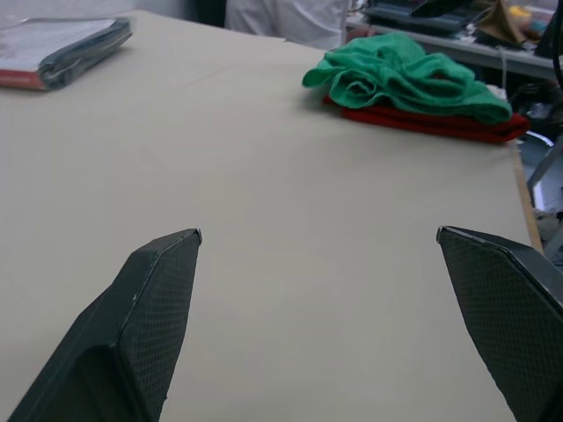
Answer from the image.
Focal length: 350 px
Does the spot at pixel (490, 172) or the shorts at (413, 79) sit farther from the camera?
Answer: the shorts at (413, 79)
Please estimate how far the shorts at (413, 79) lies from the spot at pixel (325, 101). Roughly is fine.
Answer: 4 inches
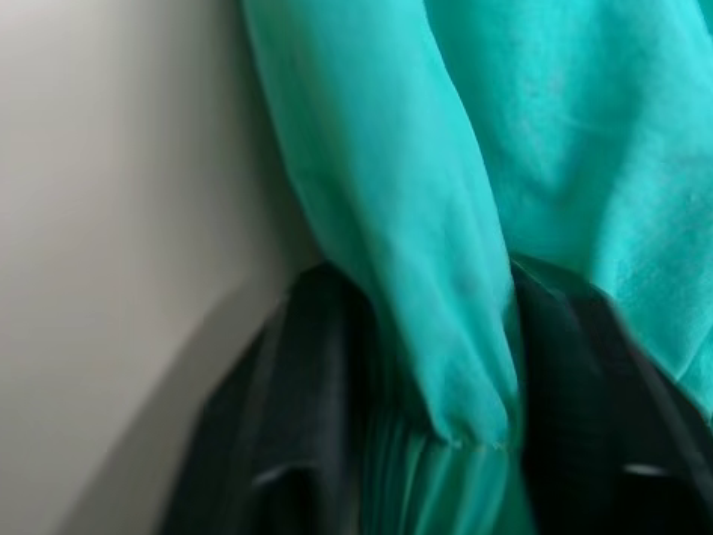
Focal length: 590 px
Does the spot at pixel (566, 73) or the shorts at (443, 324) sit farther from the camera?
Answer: the spot at pixel (566, 73)
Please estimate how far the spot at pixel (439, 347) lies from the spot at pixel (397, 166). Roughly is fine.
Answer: 1 inch
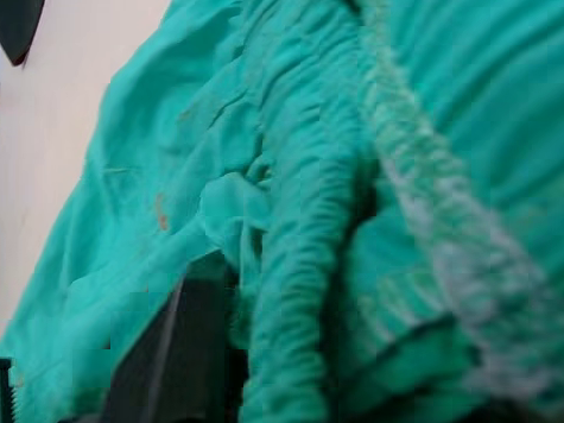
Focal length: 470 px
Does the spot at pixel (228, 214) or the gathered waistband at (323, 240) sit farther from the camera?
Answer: the spot at pixel (228, 214)
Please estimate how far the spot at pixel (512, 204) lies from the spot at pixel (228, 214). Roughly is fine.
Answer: 2 inches
